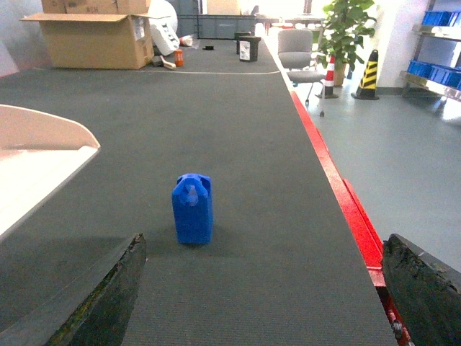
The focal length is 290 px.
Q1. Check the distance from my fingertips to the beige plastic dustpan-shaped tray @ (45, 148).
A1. 35.0 cm away.

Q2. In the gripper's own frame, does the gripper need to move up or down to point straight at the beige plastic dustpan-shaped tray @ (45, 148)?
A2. You'd move down.

